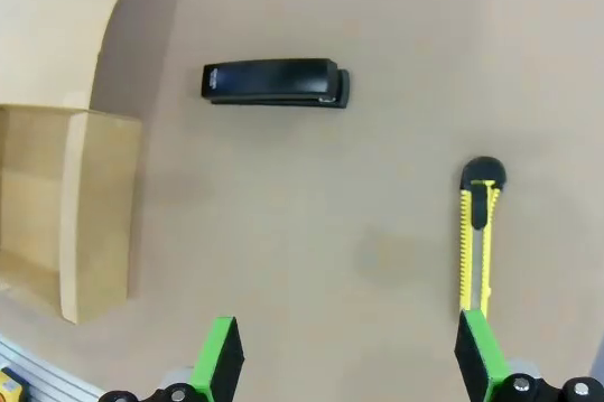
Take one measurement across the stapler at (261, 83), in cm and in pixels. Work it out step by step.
Physical span ≈ 12.0 cm
Edge pixels: (202, 83), (349, 83)
Apparent span = 349 − 202 = 147 px
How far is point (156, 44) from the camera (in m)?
0.34
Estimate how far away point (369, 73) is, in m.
0.33
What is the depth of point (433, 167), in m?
0.33
